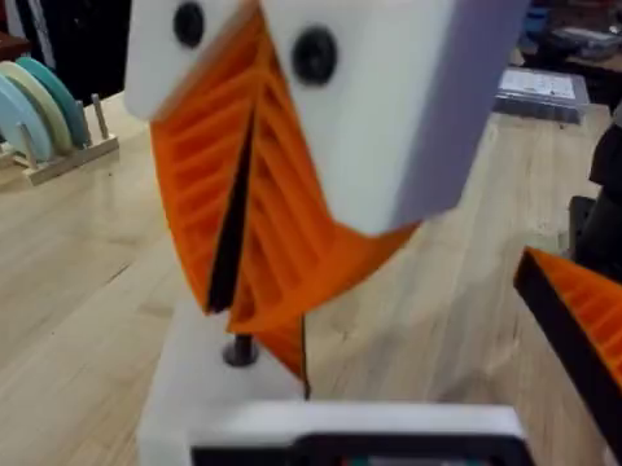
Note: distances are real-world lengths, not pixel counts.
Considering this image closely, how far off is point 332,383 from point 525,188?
39.1 centimetres

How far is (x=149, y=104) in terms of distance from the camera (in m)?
0.141

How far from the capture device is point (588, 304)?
0.445ft

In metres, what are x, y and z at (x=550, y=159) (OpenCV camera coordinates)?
(0.330, -0.101, 0.660)

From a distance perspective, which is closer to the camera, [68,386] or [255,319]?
[255,319]

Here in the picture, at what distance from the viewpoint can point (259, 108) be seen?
0.123 m

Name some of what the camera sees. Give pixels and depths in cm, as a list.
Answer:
- small dark screw (237,350): 15.6 cm

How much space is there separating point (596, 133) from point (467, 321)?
51.6 centimetres

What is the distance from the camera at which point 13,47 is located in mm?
1361

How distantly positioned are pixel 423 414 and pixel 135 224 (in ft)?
1.478

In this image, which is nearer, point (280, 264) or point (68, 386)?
point (280, 264)

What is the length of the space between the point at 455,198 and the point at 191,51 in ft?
0.259

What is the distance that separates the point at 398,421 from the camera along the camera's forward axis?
0.275 feet

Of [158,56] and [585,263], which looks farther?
[585,263]

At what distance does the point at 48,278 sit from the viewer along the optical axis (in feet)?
1.355

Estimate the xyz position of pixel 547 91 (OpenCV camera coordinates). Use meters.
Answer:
(0.398, -0.239, 0.806)

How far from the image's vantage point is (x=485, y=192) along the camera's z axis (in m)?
0.577

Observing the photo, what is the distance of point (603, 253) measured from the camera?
17.40 inches
